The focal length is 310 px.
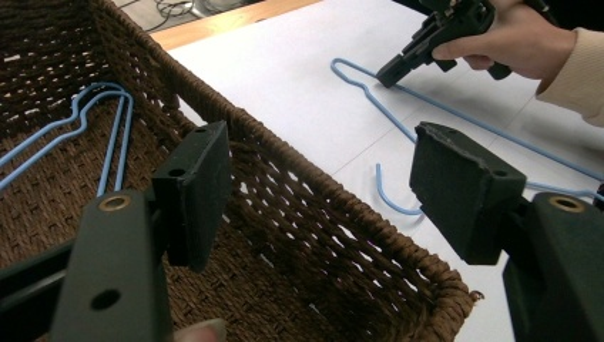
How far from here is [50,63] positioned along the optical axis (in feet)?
0.966

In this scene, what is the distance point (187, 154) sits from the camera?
0.089 m

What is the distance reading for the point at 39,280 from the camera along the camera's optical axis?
0.212 feet

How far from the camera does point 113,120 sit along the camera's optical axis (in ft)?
1.046

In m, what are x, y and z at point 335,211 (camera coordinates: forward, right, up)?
(0.152, 0.016, -0.020)

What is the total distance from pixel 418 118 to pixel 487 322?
0.233 m

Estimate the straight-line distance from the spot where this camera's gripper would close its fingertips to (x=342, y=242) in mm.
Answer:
68

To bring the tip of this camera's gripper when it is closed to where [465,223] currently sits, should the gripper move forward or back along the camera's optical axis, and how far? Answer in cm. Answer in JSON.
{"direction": "back", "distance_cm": 2.3}

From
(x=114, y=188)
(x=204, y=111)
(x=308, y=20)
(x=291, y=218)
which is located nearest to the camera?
(x=291, y=218)

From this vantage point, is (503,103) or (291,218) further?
(503,103)

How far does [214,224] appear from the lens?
3.83 inches

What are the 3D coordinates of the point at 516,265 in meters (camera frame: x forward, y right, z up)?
(0.074, 0.052, -0.023)

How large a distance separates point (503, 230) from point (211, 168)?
82mm

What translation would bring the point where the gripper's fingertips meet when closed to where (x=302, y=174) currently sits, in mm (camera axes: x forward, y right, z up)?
(51, -4, -6)

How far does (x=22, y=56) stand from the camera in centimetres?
27.7

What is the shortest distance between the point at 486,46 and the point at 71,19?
412mm

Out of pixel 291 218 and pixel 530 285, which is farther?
pixel 291 218

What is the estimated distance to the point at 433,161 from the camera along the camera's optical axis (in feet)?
0.328

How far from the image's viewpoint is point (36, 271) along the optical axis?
0.065m

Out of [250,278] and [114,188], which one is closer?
[250,278]

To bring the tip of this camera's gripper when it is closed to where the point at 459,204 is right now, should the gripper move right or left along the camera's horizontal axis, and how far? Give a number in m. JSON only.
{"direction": "right", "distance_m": 0.040}

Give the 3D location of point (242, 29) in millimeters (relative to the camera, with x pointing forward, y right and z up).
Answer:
(485, -93, 224)

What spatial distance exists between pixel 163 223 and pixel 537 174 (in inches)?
15.29

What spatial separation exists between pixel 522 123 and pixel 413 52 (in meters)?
0.172

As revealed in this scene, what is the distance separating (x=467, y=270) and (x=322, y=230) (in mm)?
161

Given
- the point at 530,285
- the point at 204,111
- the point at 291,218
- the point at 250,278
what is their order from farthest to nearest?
the point at 250,278 > the point at 204,111 > the point at 291,218 > the point at 530,285

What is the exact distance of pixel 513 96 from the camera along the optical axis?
0.430 m
